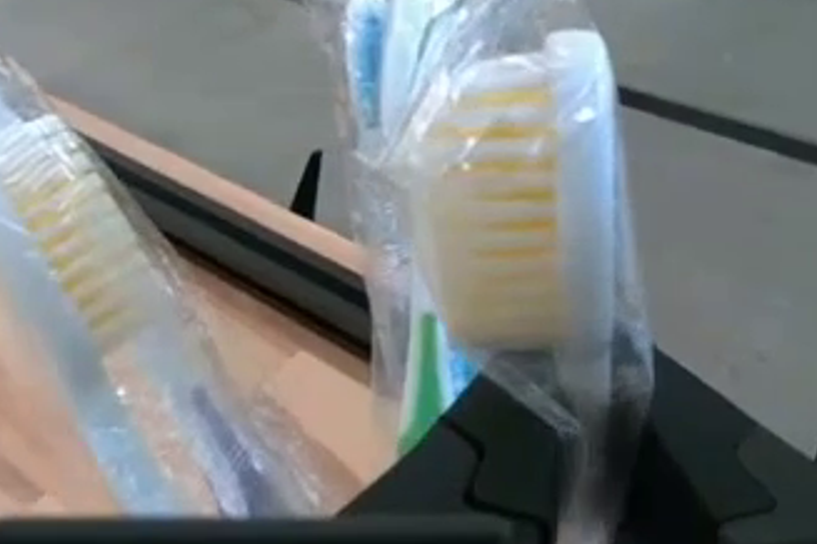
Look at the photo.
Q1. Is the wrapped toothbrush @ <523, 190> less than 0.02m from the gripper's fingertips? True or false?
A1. false

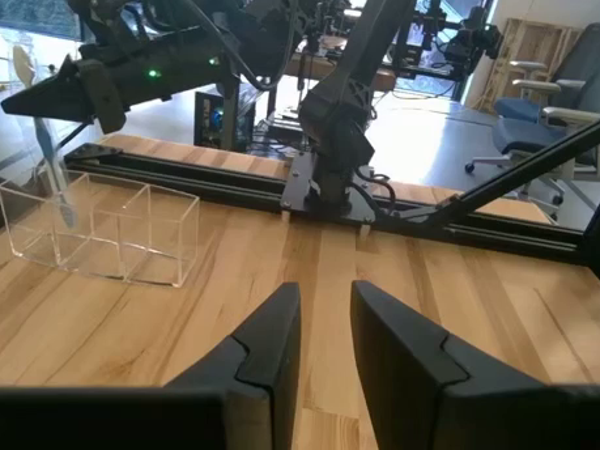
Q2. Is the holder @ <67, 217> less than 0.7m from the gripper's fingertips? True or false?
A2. true

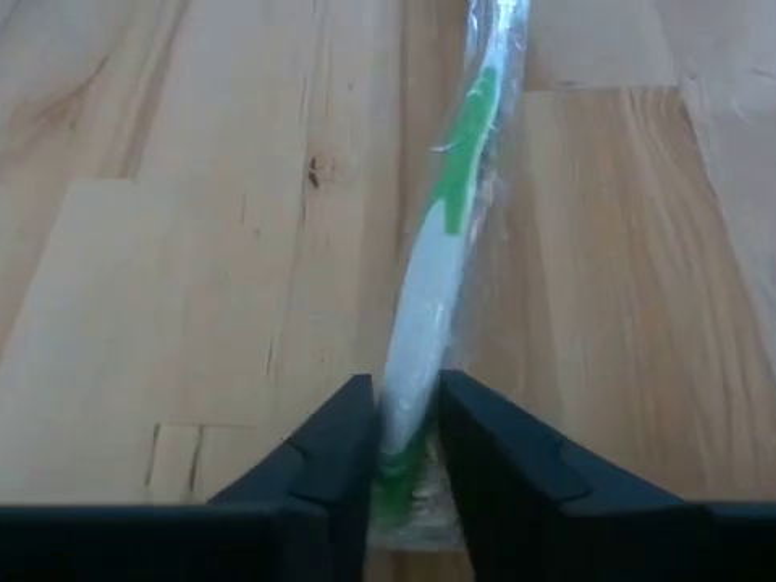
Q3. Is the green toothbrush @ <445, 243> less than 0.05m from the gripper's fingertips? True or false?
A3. true

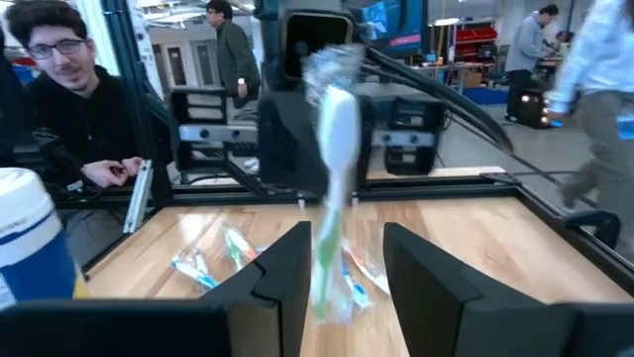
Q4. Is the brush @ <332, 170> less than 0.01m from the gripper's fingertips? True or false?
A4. false

